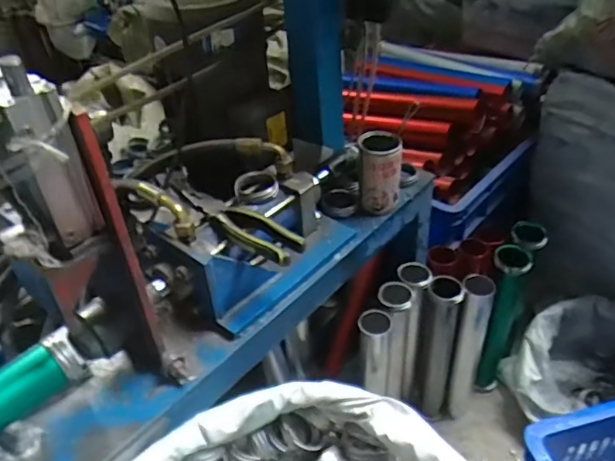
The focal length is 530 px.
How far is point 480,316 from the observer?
93.0 cm

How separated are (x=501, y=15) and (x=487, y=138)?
41.2cm

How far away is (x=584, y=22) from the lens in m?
1.035

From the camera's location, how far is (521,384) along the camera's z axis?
1.030 metres

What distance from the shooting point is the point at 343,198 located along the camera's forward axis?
84.1 centimetres

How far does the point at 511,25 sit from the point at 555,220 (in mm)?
509

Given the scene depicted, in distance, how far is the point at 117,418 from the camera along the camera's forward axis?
563mm

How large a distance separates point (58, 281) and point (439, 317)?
0.647 metres

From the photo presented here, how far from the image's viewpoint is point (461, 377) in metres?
1.034

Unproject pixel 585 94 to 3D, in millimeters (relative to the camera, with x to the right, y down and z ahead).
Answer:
(540, -264, 1037)

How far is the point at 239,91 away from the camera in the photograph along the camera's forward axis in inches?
32.42

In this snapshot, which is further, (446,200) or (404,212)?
(446,200)

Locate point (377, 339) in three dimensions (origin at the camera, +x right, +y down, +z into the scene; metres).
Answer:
(0.113, 0.175, 0.854)

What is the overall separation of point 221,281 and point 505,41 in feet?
3.508

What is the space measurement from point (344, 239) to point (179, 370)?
0.300m

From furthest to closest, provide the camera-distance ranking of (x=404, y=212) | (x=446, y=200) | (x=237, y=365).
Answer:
(x=446, y=200)
(x=404, y=212)
(x=237, y=365)

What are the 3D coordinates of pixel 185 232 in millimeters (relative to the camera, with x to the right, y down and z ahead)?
(-145, 2, 633)

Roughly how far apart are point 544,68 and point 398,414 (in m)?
0.921

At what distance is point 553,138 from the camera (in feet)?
3.611

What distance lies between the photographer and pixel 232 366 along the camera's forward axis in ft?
2.120

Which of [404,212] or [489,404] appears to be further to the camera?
[489,404]

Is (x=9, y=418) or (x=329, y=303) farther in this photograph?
(x=329, y=303)

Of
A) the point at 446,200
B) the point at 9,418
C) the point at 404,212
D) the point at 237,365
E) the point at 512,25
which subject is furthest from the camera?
the point at 512,25
